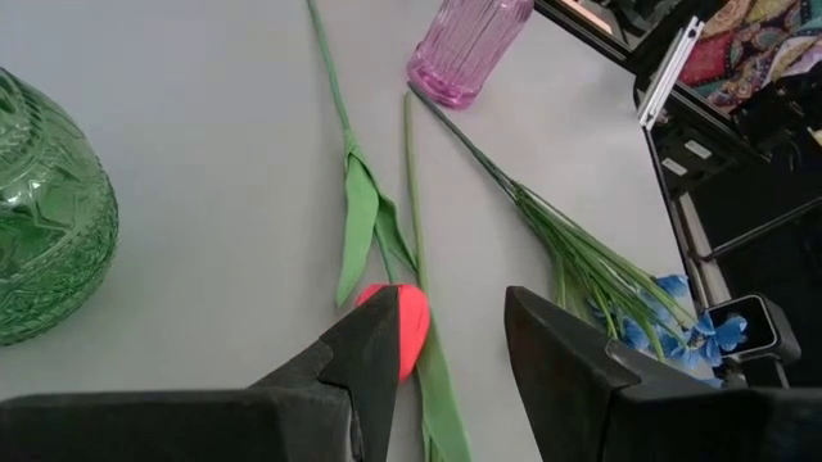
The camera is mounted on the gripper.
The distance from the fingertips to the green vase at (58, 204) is 0.109m.
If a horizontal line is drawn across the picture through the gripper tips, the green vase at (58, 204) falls above it.
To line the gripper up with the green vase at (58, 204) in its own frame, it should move 0.105m left and 0.025m up.
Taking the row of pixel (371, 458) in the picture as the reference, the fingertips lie above it.
